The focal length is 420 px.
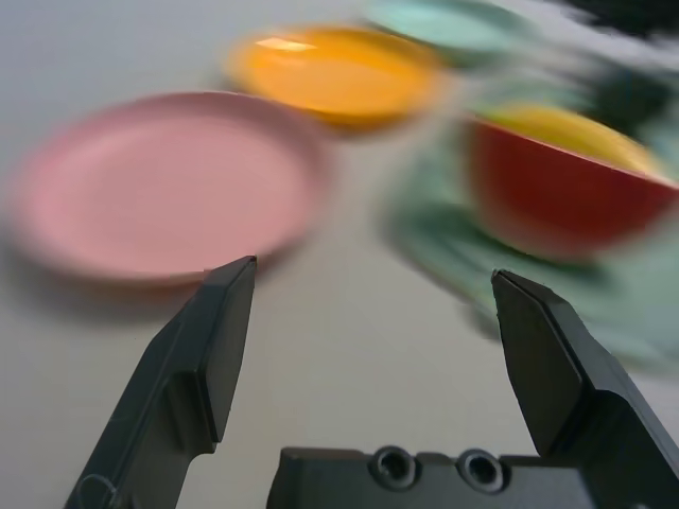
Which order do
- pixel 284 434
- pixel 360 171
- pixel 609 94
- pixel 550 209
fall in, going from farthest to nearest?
pixel 609 94 → pixel 360 171 → pixel 550 209 → pixel 284 434

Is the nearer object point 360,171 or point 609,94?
point 360,171

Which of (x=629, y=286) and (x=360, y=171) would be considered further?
(x=360, y=171)

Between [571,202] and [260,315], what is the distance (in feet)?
0.557

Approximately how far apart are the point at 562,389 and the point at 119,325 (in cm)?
19.6

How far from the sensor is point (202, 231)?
24.4cm

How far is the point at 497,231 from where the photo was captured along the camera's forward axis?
23.6 cm

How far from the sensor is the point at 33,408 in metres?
0.178

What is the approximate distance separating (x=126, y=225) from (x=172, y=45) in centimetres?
28.3

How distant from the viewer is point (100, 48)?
0.423 metres

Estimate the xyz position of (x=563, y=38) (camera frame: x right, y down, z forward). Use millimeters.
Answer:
(271, -262, 503)

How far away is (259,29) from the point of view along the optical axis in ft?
1.537

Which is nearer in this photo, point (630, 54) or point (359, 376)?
point (359, 376)

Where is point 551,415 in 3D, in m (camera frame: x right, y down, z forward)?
(0.046, 0.034, 0.090)

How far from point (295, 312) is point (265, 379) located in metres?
0.038

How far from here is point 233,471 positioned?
0.532ft

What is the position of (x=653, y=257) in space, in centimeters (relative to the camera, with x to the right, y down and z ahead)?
(18.4, 0.1, 24.4)

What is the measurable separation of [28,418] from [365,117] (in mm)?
282

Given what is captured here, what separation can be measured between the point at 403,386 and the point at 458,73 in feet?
1.156

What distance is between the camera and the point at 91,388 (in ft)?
0.605

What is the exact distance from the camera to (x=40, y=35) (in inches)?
16.90

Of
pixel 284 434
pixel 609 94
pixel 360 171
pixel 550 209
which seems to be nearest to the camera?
pixel 284 434

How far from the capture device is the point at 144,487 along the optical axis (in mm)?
68
